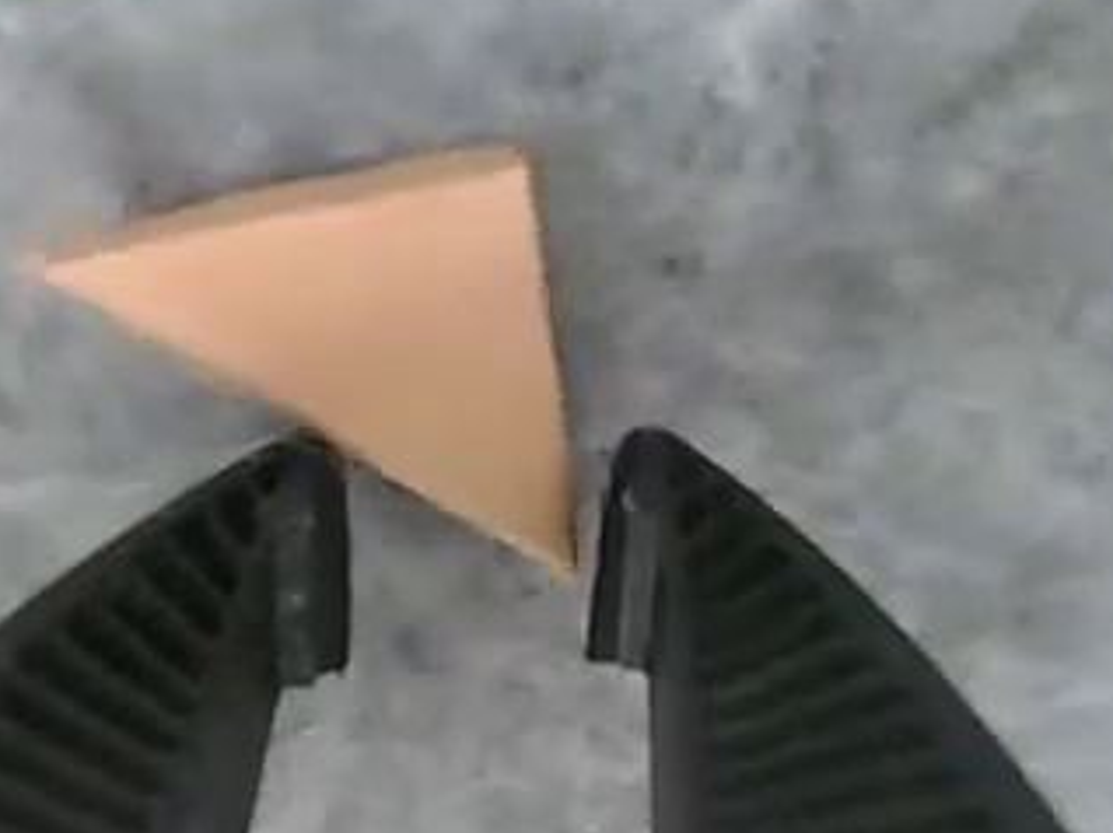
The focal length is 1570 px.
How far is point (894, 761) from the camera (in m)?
0.093
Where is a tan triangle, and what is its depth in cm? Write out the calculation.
Pixel: (372, 299)
Edges: (304, 417), (454, 152)
Apparent span = √((454 − 304)² + (417 − 152)²) = 305 px
Real span ≈ 2.2 cm
Depth = focal length × real span / apparent span = 1570 × 2.2 / 305 = 11.3 cm
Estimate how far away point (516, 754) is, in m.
0.138
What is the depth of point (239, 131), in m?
0.115
